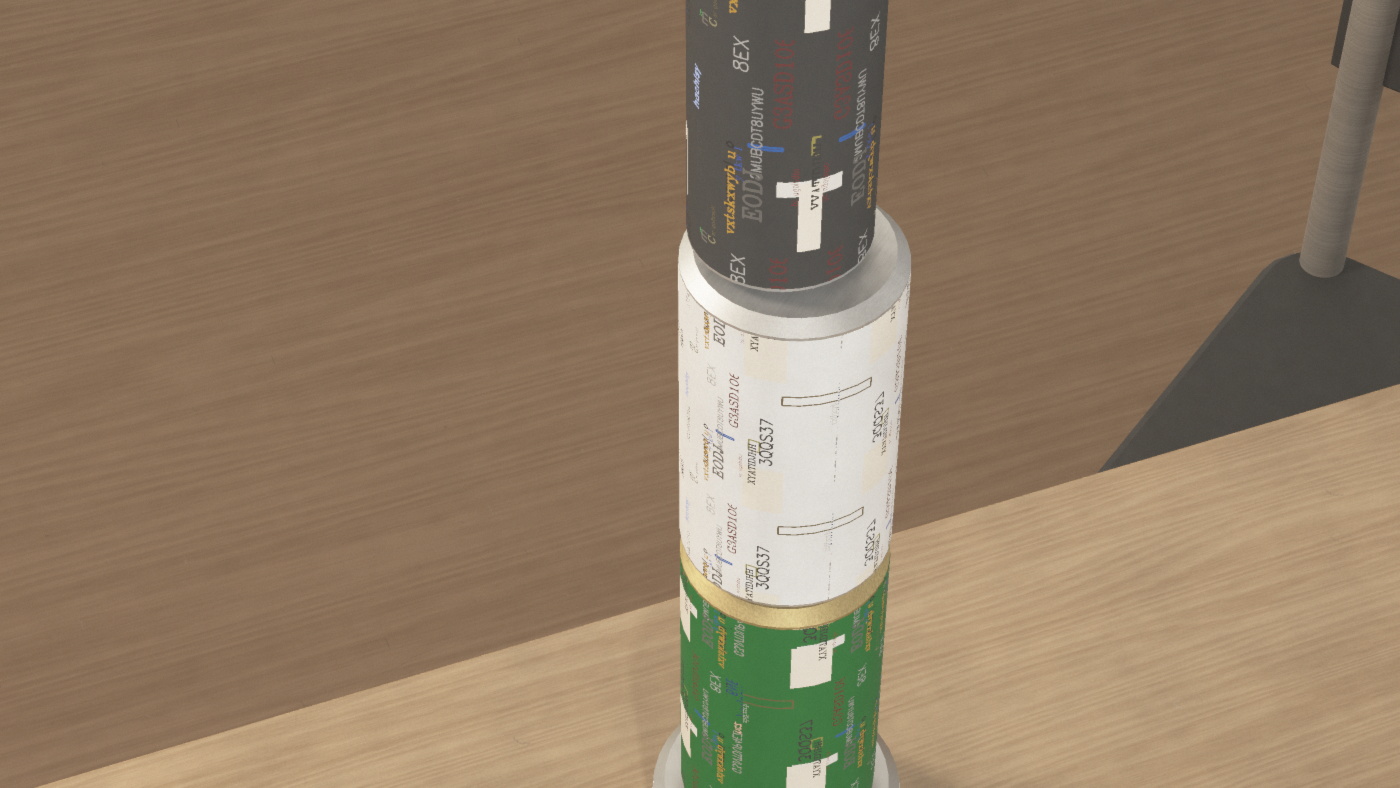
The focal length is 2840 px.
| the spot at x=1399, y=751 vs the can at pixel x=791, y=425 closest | can at pixel x=791, y=425 |
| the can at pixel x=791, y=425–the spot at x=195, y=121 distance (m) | 1.892 |
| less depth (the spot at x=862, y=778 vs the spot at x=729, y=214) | spot at x=729, y=214 |
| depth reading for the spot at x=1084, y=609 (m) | 1.074 |
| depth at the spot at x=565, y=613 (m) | 2.203 |
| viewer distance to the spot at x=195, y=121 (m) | 2.616 |
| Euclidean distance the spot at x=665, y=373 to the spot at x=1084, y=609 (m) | 1.328 |
